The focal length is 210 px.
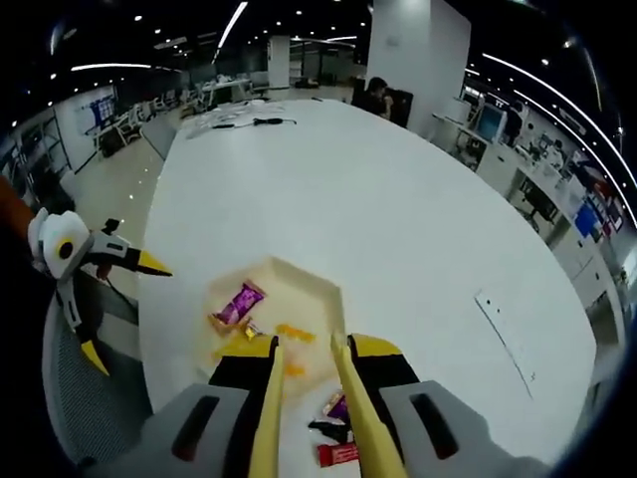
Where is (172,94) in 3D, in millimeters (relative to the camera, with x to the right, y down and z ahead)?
(-4173, -4416, 3922)

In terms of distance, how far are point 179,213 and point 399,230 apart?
507 mm

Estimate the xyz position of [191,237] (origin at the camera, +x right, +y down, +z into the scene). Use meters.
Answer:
(-0.252, -0.014, 0.380)

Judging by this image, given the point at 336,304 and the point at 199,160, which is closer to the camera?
the point at 336,304

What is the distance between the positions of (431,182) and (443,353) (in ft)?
1.714

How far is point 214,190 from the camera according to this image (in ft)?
1.602

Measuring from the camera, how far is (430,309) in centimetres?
30.3

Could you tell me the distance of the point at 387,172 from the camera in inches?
23.15

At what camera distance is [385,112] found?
199.4 centimetres

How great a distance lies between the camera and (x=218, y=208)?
0.442 meters

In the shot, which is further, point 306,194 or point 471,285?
point 306,194

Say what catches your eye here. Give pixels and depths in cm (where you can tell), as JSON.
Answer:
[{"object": "tray", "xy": [317, 287], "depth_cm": 30.5}, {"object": "loose candies", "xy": [336, 430]}]

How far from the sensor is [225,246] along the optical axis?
370 mm

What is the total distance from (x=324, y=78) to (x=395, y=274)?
250.05 inches

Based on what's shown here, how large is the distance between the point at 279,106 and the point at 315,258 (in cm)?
124.2

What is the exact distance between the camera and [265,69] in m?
4.168

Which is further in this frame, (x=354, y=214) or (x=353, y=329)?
(x=354, y=214)

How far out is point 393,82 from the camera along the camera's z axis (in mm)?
1999
